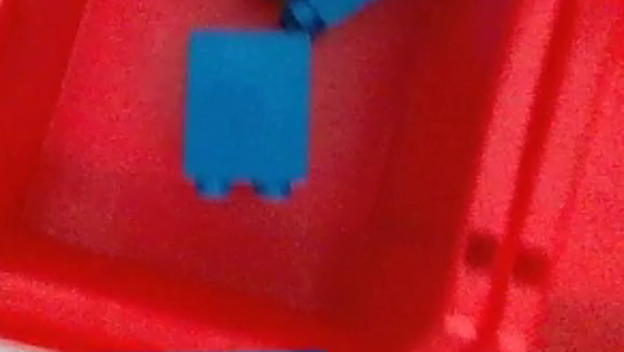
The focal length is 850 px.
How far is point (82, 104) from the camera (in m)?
0.247
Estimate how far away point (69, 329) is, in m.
0.207
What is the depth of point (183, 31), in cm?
24.9
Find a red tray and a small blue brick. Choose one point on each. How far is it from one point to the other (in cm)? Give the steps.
Red tray: at (584, 65), depth ≈ 17.3 cm
Small blue brick: at (245, 74), depth ≈ 21.5 cm
Gap across the image ≈ 6.7 cm
Depth gap = 21.5 - 17.3 = 4.2 cm
Distance = √(gap across the image² + depth gap²) = √(6.7² + 4.2²) = 7.9 cm
